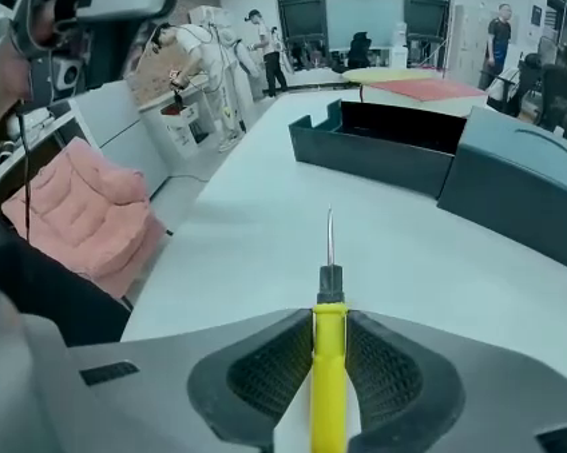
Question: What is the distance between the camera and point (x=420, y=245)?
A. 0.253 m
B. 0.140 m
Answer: B

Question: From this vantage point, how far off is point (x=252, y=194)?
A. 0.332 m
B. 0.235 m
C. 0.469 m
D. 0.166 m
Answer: B

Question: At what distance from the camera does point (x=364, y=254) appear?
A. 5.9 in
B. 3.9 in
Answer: A

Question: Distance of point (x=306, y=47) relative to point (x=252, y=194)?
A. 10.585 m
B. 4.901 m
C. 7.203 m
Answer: B

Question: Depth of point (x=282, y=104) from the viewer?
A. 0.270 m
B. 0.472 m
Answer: B

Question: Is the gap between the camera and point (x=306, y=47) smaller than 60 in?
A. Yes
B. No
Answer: B

